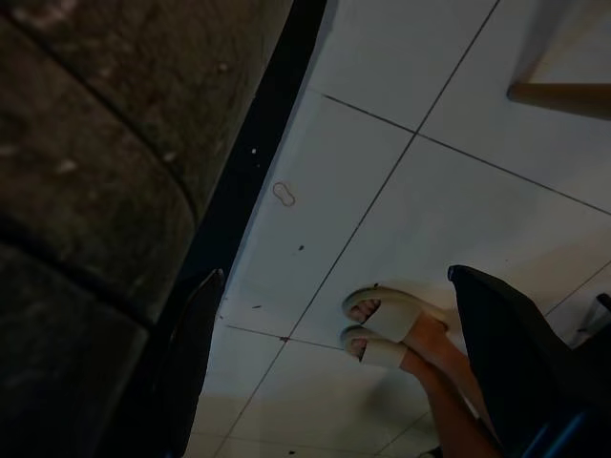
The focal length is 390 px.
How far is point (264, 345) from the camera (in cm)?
86.1
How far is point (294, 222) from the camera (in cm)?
67.7
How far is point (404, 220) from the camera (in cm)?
67.0
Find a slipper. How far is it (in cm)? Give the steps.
Position in the image: (385, 353)
Opposite edges: (365, 363), (377, 335)
Span in pixels = √((377 − 365)² + (363 − 335)²) = 30 px
Actual span ≈ 6.9 cm
Depth = focal length × actual span ÷ span in pixels = 390 × 6.9 ÷ 30 = 89.7 cm
